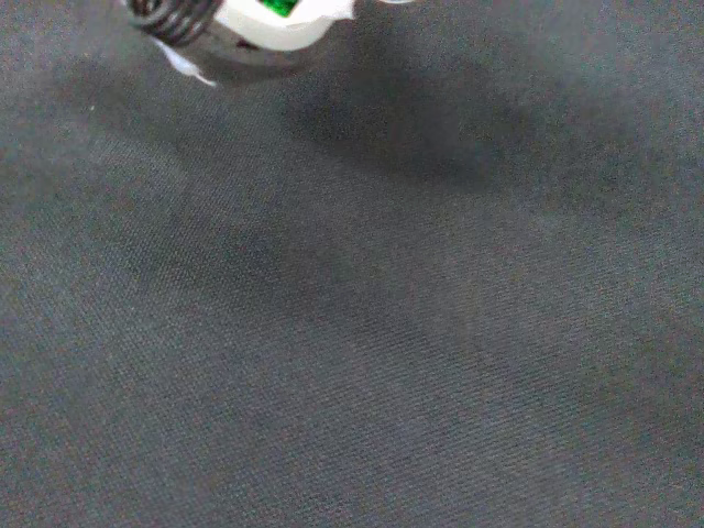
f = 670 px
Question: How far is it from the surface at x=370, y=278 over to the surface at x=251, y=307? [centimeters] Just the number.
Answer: 2.5

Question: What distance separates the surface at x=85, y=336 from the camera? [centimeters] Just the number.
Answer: 12.6

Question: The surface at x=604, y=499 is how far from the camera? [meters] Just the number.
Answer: 0.121

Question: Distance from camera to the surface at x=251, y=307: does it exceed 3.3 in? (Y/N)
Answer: Y

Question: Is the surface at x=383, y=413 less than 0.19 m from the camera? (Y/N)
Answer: Y

